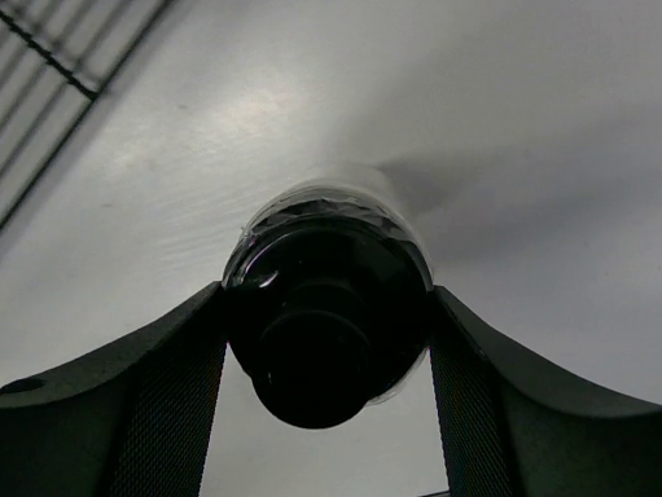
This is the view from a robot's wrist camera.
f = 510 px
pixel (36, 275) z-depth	0.326 m.
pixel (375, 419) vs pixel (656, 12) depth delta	0.071 m.
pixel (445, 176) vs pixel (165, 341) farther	Pixel (445, 176).
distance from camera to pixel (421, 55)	0.270 m.
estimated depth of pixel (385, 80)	0.275 m.
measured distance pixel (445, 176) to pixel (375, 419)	0.158 m.
